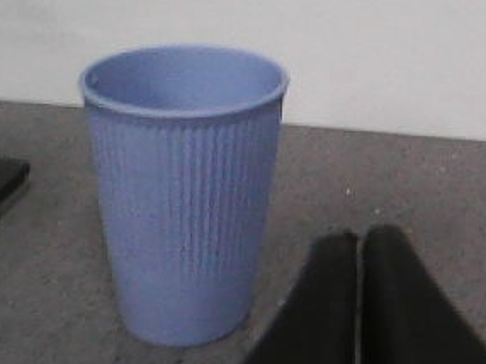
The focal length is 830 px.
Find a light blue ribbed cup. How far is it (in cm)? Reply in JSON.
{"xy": [184, 116], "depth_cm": 29.9}
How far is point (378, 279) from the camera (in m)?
0.094
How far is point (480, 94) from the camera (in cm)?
56.9
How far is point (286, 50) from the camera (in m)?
0.572
